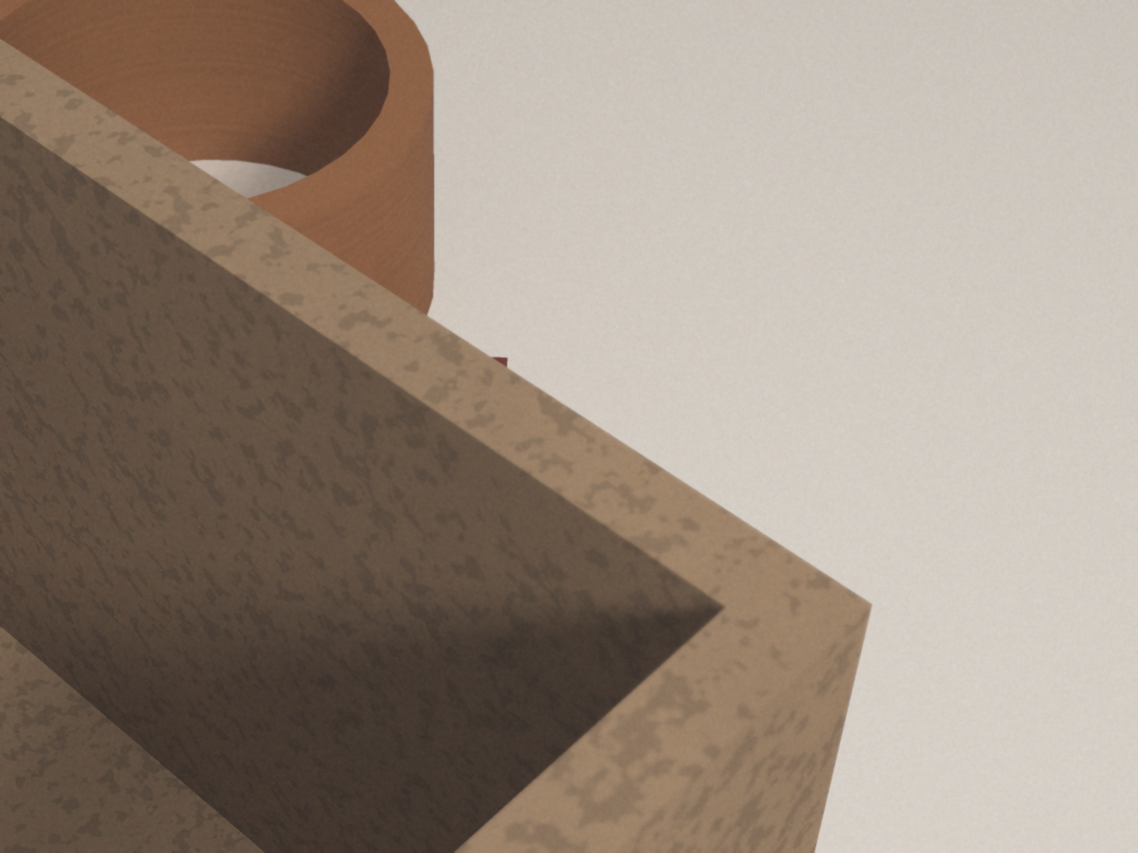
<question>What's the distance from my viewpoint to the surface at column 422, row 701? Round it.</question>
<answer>About 24 cm.</answer>
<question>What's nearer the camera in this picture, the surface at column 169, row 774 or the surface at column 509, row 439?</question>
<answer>The surface at column 509, row 439, it seems.</answer>
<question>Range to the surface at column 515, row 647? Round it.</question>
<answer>That's 22 cm.</answer>
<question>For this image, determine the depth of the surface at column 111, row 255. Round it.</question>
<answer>Approximately 23 cm.</answer>
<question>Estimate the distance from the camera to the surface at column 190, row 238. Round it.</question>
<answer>About 22 cm from the camera.</answer>
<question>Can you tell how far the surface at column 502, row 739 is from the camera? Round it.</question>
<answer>About 23 cm.</answer>
